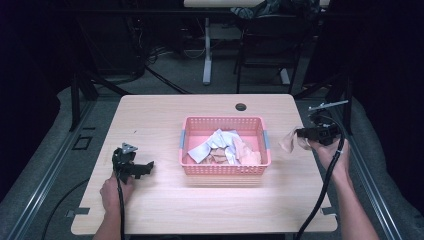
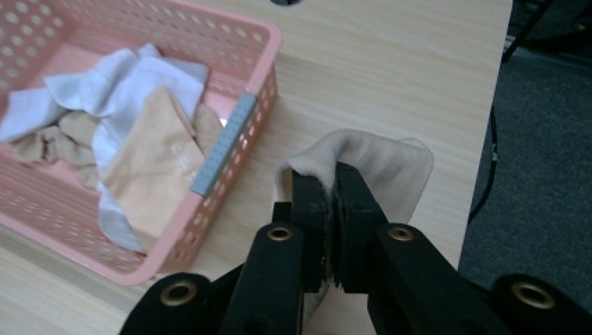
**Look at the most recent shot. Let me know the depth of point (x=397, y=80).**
310 millimetres.

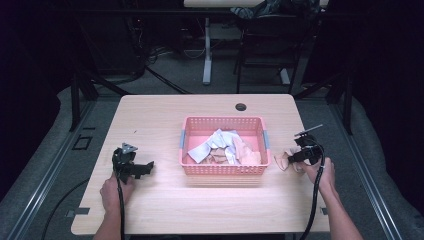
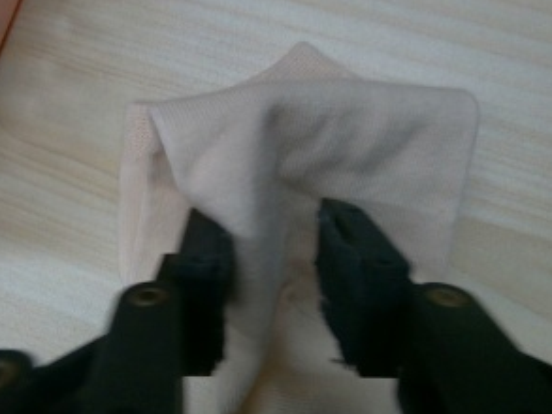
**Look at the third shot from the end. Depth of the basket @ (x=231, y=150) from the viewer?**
207 millimetres.

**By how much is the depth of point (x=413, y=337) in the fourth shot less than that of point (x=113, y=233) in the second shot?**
178 millimetres.

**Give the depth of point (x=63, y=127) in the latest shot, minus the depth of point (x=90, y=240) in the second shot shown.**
-90 millimetres.

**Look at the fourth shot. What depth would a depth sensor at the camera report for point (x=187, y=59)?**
133 millimetres.

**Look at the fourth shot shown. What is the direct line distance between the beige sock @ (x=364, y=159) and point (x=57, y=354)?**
111 millimetres.

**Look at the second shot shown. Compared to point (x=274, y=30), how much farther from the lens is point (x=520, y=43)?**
814 millimetres.

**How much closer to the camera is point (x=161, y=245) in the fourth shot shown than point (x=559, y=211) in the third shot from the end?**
768 millimetres.

